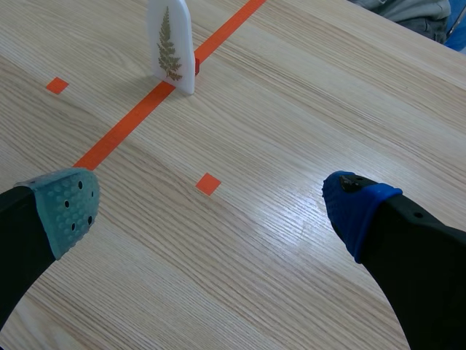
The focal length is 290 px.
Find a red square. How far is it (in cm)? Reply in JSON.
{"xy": [207, 184], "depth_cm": 30.3}
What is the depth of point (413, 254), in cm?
7.2
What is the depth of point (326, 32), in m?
0.426
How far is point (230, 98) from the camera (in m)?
0.354
